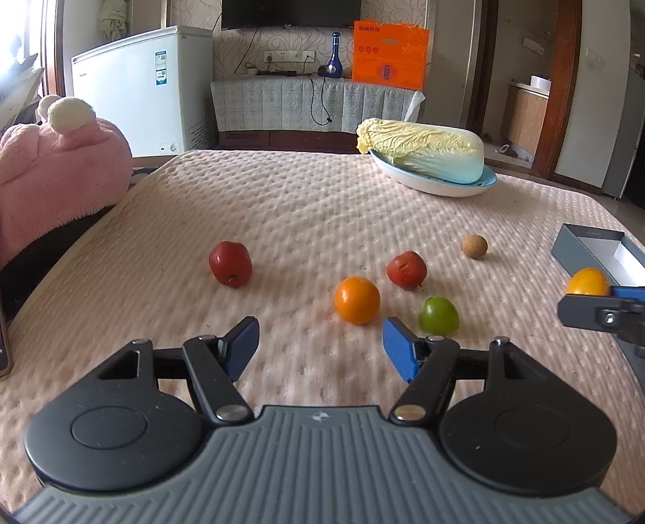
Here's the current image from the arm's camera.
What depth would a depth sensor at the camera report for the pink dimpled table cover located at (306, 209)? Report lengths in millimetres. around 332 mm
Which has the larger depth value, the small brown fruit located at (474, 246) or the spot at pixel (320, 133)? the spot at pixel (320, 133)
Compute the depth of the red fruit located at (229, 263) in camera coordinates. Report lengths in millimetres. around 216 mm
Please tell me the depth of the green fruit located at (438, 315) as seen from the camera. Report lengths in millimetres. around 190 mm
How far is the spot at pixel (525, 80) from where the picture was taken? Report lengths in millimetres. around 2523 mm
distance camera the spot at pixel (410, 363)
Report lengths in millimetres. around 105 mm
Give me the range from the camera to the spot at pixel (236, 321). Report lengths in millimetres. around 200 mm
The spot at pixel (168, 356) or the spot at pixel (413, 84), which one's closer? the spot at pixel (168, 356)
